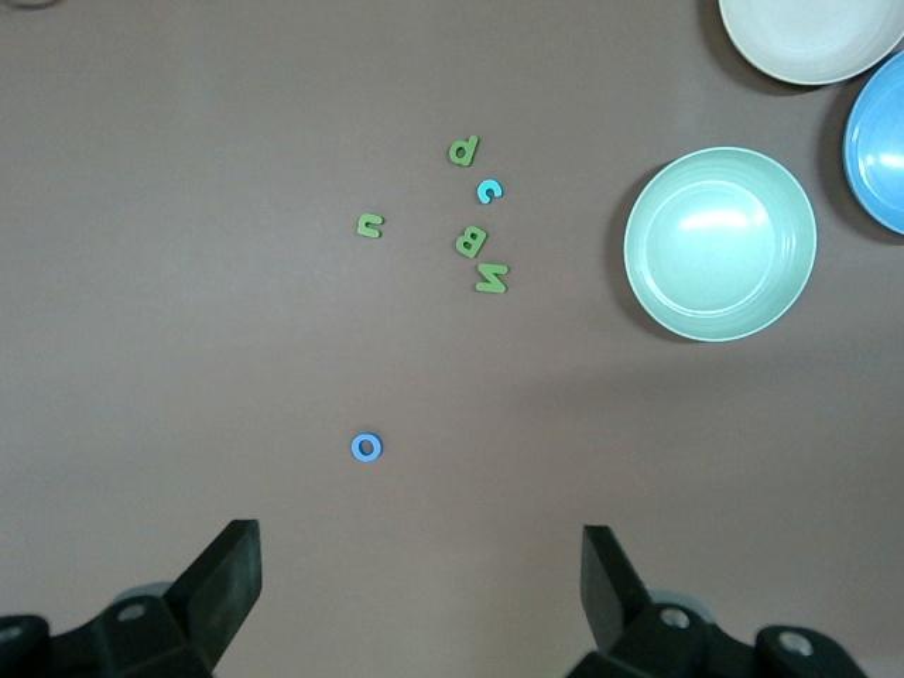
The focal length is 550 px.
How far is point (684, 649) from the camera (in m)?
0.096
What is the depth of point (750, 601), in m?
0.633
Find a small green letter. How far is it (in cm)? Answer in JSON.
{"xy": [462, 151], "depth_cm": 57.8}
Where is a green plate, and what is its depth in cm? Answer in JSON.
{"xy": [721, 236], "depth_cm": 57.8}
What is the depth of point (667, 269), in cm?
58.3
